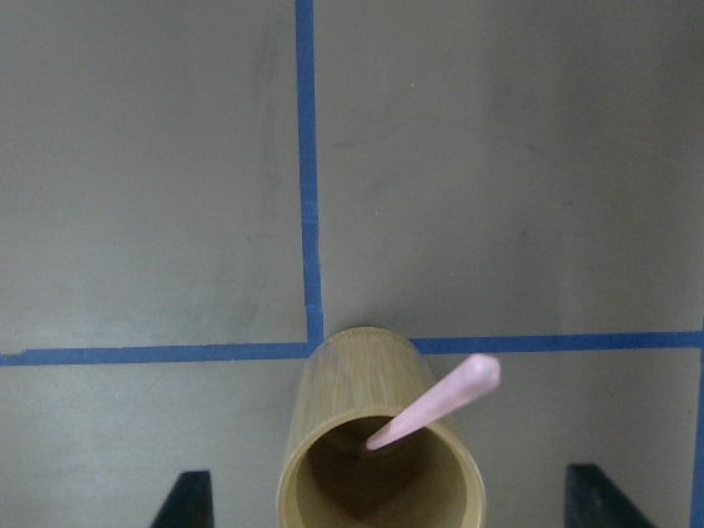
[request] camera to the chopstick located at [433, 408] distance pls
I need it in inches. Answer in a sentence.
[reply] Along the camera's viewing axis, the chopstick located at [433, 408] is 6.5 inches out.
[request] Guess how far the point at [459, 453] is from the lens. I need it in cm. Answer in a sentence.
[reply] From the lens, the point at [459, 453] is about 21.9 centimetres away.
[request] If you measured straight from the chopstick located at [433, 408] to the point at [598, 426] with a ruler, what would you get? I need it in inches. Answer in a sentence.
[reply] The chopstick located at [433, 408] and the point at [598, 426] sit about 9.2 inches from each other.
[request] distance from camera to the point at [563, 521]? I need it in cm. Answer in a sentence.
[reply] Relative to the camera, the point at [563, 521] sits at a depth of 35.5 centimetres.
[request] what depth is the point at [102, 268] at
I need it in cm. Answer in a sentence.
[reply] Along the camera's viewing axis, the point at [102, 268] is 33.8 centimetres out.
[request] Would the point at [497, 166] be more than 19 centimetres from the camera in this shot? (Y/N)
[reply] Y
